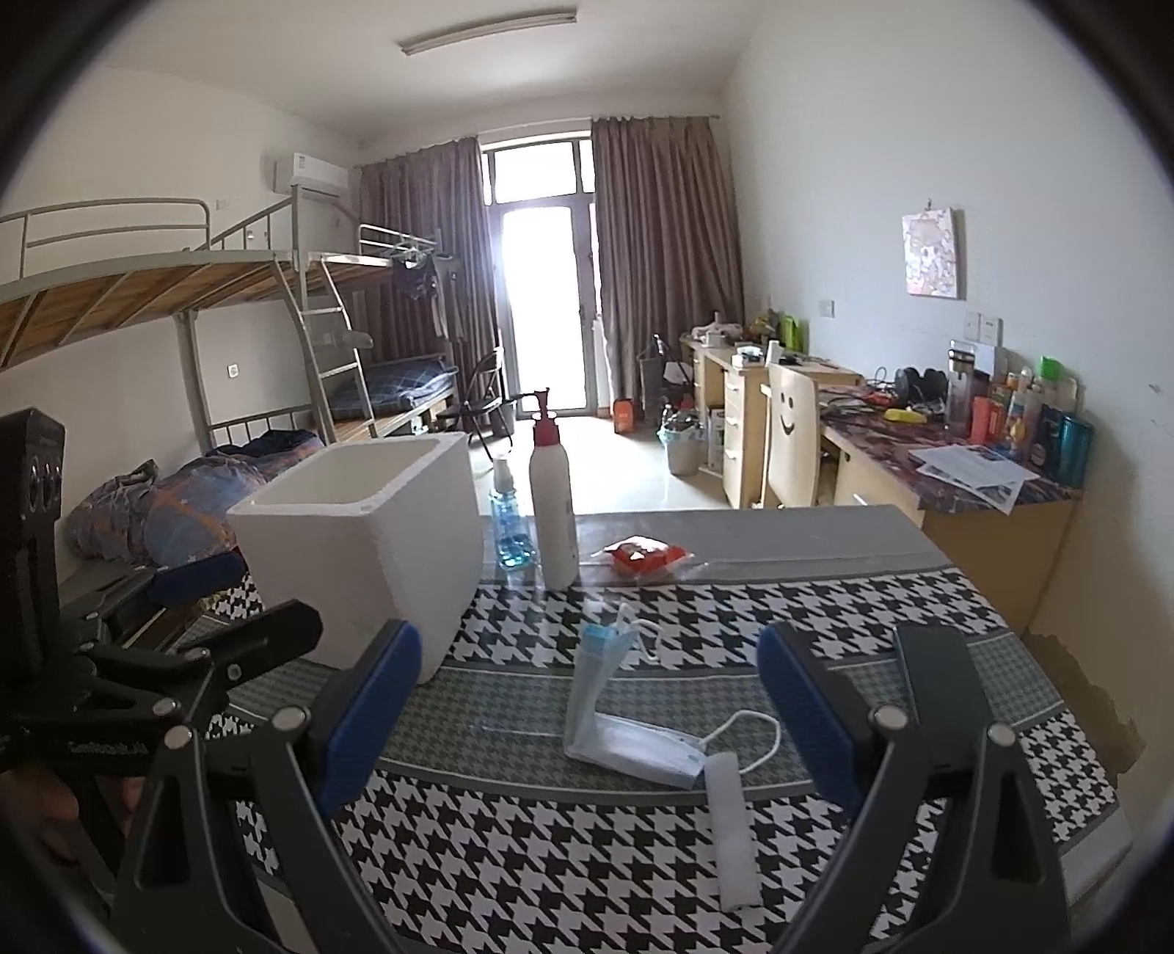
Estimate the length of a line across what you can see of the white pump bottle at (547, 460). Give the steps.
True span ≈ 19.9 cm
Endpoints: (540, 390), (561, 591)
Span in the image = √((561 - 540)² + (591 - 390)²) = 202 px
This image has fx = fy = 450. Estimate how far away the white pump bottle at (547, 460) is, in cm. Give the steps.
Depth = focal length × true span / span in the image = 450 × 19.9 / 202 = 44.3 cm
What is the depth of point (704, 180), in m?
3.012
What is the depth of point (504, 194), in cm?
332.9
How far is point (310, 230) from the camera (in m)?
2.696
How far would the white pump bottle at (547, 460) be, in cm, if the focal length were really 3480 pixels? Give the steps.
Depth = focal length × true span / span in the image = 3480 × 19.9 / 202 = 342.8 cm
